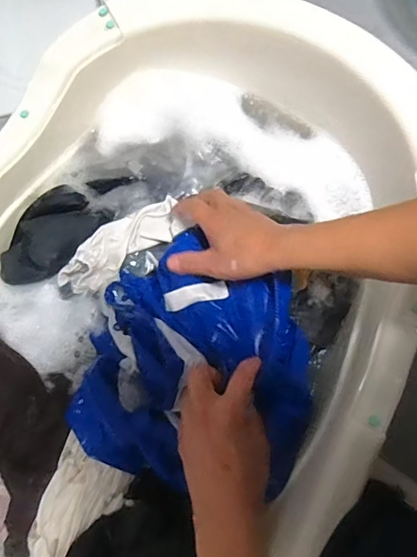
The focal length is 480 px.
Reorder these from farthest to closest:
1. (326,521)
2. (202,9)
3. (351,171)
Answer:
(351,171)
(202,9)
(326,521)

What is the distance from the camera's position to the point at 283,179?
61.4 centimetres

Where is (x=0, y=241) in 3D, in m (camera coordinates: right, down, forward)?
(-0.260, -0.048, 0.593)

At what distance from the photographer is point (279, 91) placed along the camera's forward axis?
0.623 metres

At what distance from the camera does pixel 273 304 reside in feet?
1.692

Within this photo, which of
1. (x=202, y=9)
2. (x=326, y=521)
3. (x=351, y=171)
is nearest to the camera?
(x=326, y=521)

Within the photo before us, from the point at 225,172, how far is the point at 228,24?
17.9cm

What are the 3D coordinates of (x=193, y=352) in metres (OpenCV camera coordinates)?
(-0.016, 0.076, 0.508)

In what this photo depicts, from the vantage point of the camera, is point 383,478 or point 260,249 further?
point 383,478

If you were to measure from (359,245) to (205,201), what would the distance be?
202mm

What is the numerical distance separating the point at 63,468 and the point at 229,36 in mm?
529

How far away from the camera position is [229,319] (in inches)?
20.48

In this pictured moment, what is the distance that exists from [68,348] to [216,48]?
417 mm

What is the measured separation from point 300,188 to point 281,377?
240 millimetres

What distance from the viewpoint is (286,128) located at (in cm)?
63.7

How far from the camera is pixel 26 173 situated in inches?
24.28

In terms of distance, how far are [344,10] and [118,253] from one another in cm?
58.3

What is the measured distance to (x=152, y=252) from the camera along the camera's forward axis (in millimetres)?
602

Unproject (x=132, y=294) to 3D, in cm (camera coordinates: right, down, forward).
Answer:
(-9.2, 1.8, 57.8)

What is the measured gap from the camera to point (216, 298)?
0.528m

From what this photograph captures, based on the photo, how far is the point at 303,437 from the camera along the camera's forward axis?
0.535m

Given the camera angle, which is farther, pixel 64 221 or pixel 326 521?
pixel 64 221

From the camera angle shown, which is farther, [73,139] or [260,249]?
[73,139]
